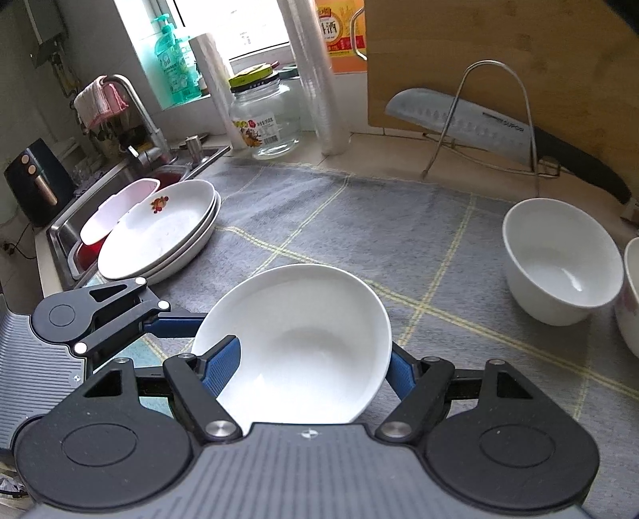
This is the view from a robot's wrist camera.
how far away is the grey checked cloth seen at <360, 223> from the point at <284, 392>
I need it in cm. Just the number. 19.6
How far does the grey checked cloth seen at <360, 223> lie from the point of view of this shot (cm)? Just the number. 29.7
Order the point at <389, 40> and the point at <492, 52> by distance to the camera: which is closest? point at <492, 52>
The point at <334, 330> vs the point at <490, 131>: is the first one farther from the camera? No.
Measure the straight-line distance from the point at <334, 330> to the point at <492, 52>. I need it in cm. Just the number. 31.4
